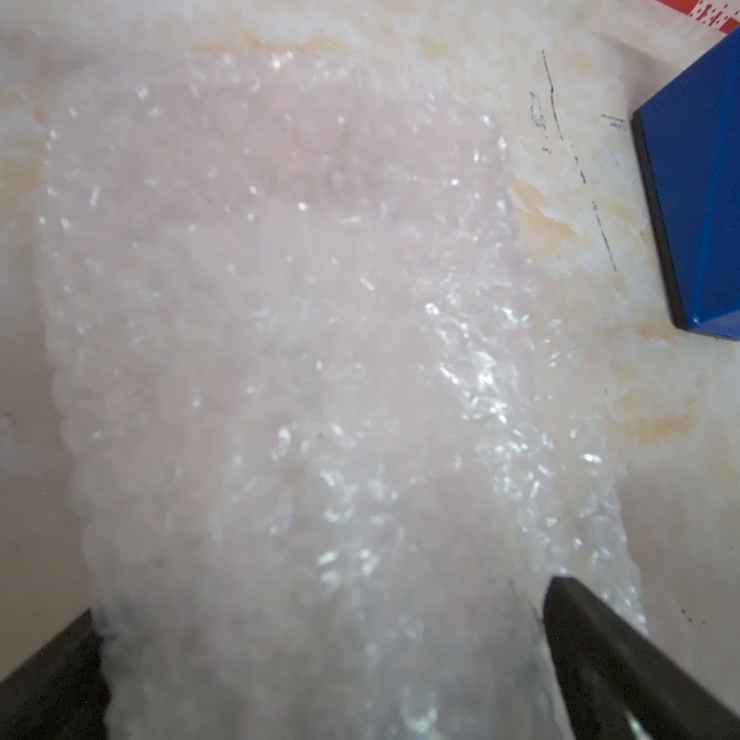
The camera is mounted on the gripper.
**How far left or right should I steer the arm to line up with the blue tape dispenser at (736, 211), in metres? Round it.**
0.21 metres right

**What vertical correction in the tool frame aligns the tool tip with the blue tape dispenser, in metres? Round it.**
0.06 metres up

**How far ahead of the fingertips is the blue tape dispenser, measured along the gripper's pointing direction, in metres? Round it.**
~0.17 metres

